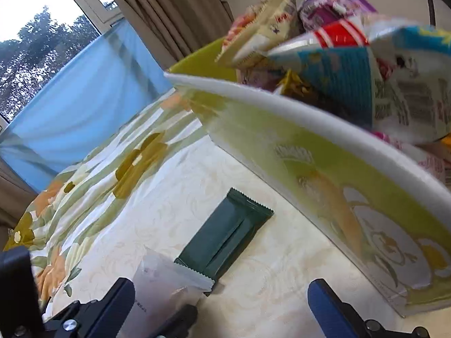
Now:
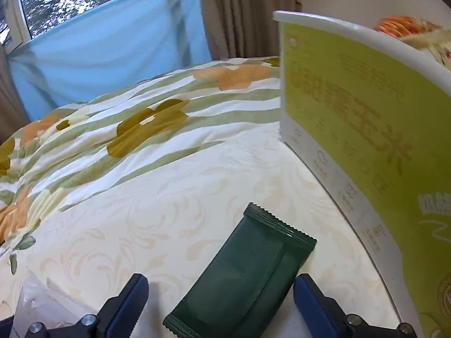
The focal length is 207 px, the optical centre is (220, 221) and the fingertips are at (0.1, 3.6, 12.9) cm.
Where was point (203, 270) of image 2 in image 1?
[191, 238]
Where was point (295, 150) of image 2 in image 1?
[223, 148]
